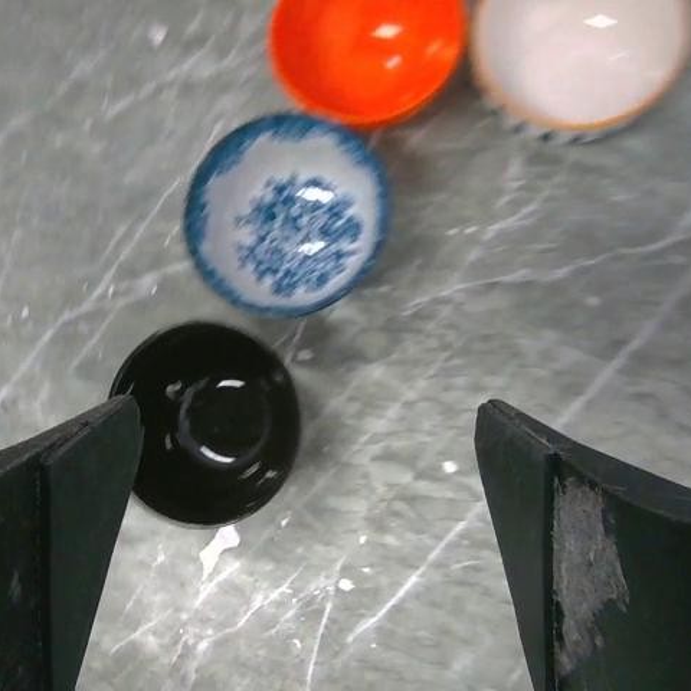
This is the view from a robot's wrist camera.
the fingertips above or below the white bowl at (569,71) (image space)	below
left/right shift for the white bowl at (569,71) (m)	0.145 to the right
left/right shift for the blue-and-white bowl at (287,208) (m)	0.024 to the left
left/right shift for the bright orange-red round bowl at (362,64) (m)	0.023 to the right
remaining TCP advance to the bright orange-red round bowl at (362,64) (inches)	11.1
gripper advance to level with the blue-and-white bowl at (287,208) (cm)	21.5
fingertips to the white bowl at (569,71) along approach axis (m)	0.255
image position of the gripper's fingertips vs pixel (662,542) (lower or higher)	higher
